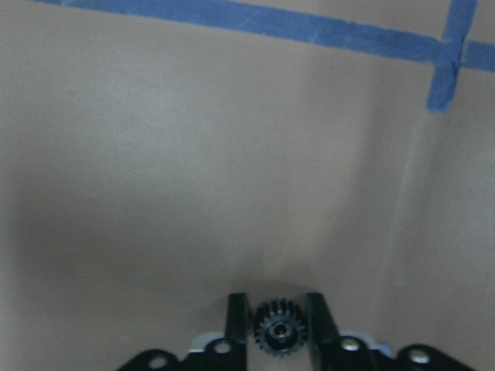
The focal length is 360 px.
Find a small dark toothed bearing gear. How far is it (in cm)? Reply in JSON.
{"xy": [279, 318], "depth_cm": 14.4}
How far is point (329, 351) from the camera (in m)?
0.116
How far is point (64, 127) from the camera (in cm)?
13.8
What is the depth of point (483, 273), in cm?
15.4
